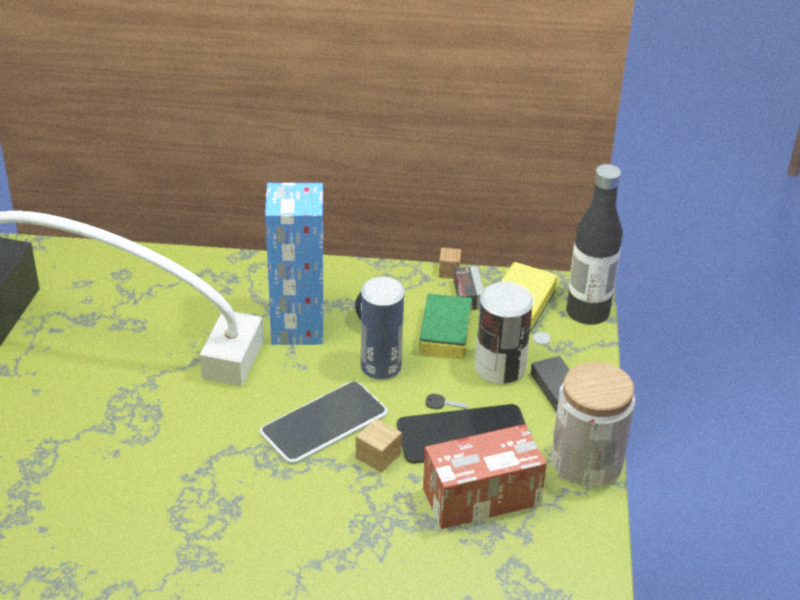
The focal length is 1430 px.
Q1. Distance, the block near (378,445) to the phone near (322,422)?
A1. 0.10 meters or so.

Q2. I want to know how far the box near (483,476) is from the camera.
A2. Looks like 1.61 meters.

Q3. How far apart are the key near (440,402) and the box near (483,476) in real space, point to point?
A3. Close to 0.20 meters.

Q4. Measure the straight-line distance from the point at (393,322) to the point at (457,158).
A4. About 0.59 meters apart.

Q5. The point at (796,102) or the phone near (322,422), farther from camera?
A5. It would be the point at (796,102).

Q6. How far apart are the point at (492,410) and the point at (572,410) in real space, point to point?
A6. 0.17 meters or so.

Q7. Distance of the key near (440,402) from the lens?
A7. About 1.80 meters.

